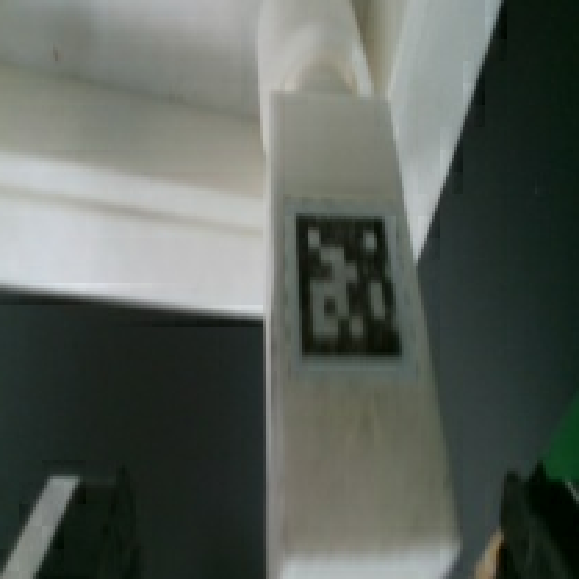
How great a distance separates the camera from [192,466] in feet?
0.802

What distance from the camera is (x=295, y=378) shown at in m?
0.083

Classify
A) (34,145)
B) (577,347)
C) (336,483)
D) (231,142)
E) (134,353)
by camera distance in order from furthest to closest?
(577,347)
(134,353)
(231,142)
(34,145)
(336,483)

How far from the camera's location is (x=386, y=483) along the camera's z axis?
0.252 ft

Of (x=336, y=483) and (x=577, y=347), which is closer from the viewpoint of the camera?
(x=336, y=483)

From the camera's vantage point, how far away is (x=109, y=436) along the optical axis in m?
0.224

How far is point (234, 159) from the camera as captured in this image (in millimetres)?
142

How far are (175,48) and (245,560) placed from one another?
0.215 m

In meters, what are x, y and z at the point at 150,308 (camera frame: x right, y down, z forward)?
(-0.061, 0.005, 0.192)

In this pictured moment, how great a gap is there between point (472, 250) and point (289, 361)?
14.3cm

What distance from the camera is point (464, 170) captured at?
179 mm

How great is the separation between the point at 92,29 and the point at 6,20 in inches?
0.97

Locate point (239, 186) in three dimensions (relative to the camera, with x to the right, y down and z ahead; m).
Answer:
(-0.016, -0.018, 0.137)

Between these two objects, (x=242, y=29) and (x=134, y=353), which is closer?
(x=242, y=29)

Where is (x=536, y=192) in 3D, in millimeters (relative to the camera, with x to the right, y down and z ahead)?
(106, -24, 189)

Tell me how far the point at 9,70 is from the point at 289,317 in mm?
108

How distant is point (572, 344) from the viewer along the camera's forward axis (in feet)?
0.777

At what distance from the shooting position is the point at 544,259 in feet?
0.678

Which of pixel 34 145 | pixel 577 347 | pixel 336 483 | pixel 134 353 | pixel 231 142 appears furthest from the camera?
pixel 577 347

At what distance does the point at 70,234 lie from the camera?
13.5 cm

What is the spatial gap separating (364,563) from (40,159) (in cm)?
10.8

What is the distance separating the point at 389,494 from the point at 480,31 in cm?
8.4

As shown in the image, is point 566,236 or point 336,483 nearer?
point 336,483
